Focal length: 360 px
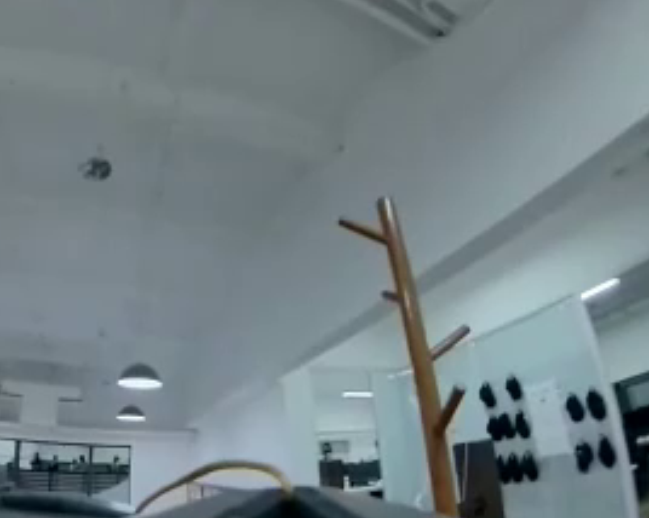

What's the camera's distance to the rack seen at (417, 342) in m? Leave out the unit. 0.5
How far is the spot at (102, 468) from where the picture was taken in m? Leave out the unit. 5.0
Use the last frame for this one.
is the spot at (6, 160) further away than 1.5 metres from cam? yes
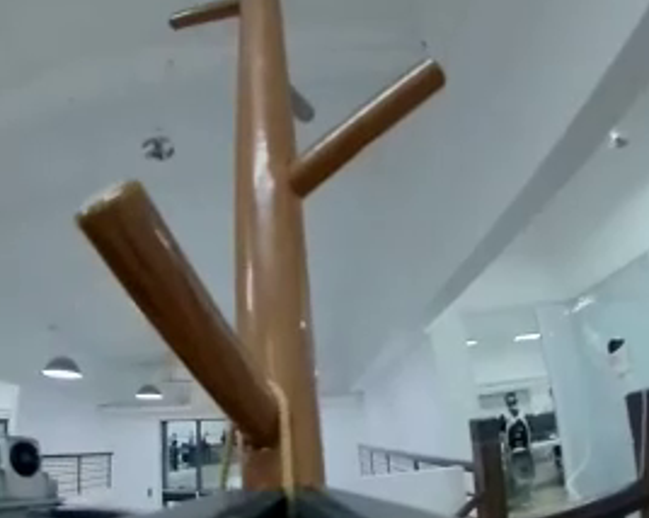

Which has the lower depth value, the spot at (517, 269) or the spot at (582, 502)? spot at (582, 502)
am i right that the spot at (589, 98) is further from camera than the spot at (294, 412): yes
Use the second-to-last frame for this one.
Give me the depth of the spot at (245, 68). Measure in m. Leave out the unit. 2.3
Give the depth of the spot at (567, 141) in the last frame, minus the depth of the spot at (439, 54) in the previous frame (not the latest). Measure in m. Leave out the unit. -0.9
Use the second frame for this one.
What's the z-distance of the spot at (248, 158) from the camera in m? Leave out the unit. 0.2
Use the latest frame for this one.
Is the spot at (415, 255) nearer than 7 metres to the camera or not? yes
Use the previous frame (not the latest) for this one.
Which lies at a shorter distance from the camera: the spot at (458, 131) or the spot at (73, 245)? spot at (458, 131)
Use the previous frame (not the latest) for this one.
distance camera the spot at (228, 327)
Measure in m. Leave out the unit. 4.6
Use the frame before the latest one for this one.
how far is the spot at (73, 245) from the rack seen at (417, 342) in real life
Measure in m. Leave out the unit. 4.0
